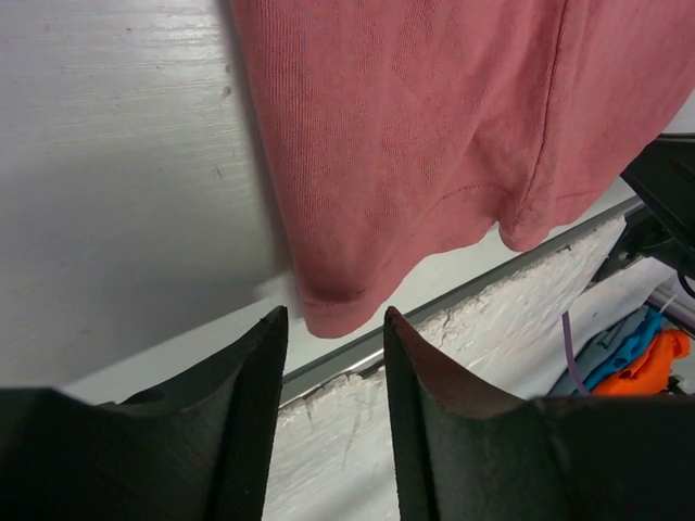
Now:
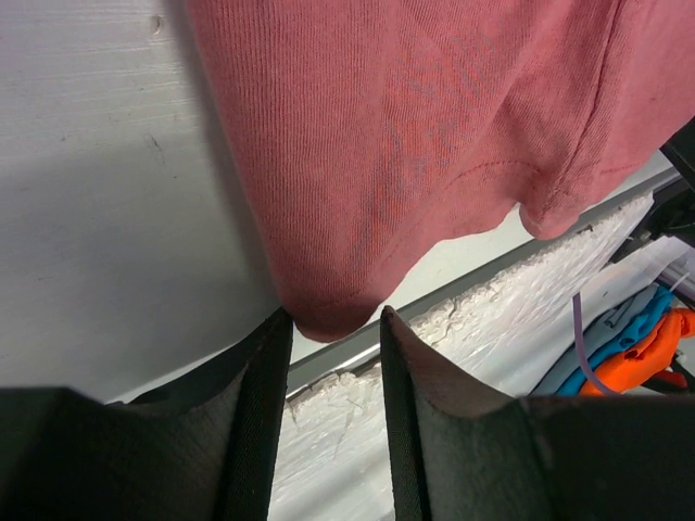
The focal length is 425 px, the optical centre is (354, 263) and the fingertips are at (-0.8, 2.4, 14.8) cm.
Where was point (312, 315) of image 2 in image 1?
[325, 312]
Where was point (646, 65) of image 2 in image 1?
[593, 108]
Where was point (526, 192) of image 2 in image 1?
[499, 210]
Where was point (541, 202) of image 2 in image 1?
[511, 217]
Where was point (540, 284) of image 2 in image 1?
[526, 300]
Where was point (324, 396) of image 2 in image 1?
[334, 395]
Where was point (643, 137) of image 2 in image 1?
[601, 166]
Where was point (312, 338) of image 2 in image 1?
[322, 336]
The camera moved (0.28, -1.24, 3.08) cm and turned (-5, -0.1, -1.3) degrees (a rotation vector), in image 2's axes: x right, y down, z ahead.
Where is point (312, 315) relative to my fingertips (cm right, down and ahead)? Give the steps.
In image 1: (325, 312)
Lens distortion: small
Without the rotation = (325, 312) rotated by (5, 0.1, 1.3) degrees = (325, 274)
Disparity in y = 274 - 315 = -41 px
Pixels from centre = 274 - 263 = 11 px
Depth = (focal length · move down - pixels from centre · move ahead) / disparity = (425 · (-1.24) - 11 · 3.08) / (-41) = (-527 - 33.88) / (-41) = -560.88 / (-41) = 13.7 cm
Right of the camera = (x - centre x) · depth / focal length = (312 - 354) · 13.7 / 425 = -1.4 cm
Down from the camera = (y - centre y) · depth / focal length = (315 - 263) · 13.7 / 425 = 1.7 cm
Offset = (right, down, depth) - fingertips = (-1.4, 1.7, 13.7) - (-0.8, 2.4, 14.8) = (-0.6, -0.7, -1.1) cm
Between the fingers? maybe
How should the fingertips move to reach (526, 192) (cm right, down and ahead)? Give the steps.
In image 1: (499, 210)
Lens distortion: small
Without the rotation = (499, 210) rotated by (5, 0.1, 1.3) degrees = (504, 175)
Disparity in x = 504 - 526 = -22 px
Pixels from centre = 504 - 354 = 150 px
Depth = (focal length · move right - pixels from centre · move ahead) / disparity = (425 · 0.28 - 150 · 3.08) / (-22) = (119 - 462) / (-22) = -343 / (-22) = 15.6 cm
Right of the camera = (x - centre x) · depth / focal length = (526 - 354) · 15.6 / 425 = 6.3 cm
Down from the camera = (y - centre y) · depth / focal length = (192 - 263) · 15.6 / 425 = -2.6 cm
Offset = (right, down, depth) - fingertips = (6.3, -2.6, 15.6) - (-0.8, 2.4, 14.8) = (7.1, -5.0, 0.8) cm
Between the fingers? no
